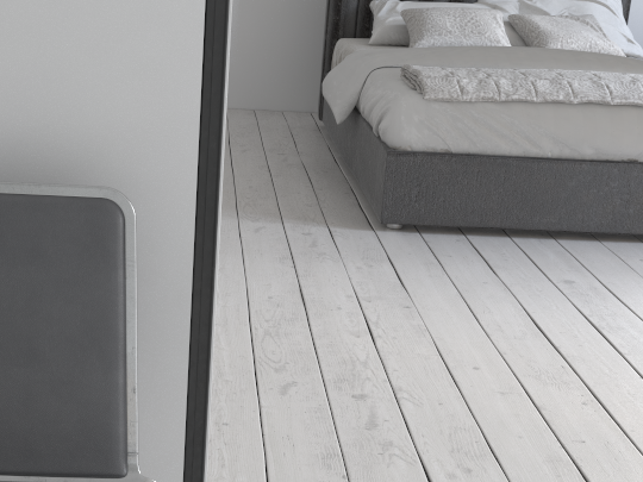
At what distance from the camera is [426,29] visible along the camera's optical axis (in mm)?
5209

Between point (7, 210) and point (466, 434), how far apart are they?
1.51 meters

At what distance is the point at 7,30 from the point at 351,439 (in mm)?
1404

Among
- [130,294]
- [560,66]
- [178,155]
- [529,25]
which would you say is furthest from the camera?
[529,25]

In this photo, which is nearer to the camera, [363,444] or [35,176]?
[35,176]

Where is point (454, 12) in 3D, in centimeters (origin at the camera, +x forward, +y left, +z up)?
(531, -65, 114)

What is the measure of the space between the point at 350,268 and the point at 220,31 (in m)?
2.09

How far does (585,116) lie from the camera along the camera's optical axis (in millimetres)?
4010

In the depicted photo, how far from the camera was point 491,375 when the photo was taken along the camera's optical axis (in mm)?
2854

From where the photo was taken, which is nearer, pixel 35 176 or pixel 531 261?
pixel 35 176

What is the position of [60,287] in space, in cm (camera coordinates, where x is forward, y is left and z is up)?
(129, 33, -6)

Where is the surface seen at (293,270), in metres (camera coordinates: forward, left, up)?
(3.54, 0.10, -0.10)

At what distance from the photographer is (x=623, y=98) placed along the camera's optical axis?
13.2ft

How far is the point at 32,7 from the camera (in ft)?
4.35

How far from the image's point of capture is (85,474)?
4.29ft

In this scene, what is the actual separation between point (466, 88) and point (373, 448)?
192 centimetres

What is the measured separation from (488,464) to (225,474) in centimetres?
59

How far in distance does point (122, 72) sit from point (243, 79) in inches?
199

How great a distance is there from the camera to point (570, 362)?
2993mm

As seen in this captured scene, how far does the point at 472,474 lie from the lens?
2333 mm

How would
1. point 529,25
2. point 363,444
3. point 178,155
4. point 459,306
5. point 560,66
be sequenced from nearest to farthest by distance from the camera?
point 178,155 → point 363,444 → point 459,306 → point 560,66 → point 529,25

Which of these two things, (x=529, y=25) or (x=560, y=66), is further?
(x=529, y=25)

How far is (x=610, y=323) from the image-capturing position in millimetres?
3316
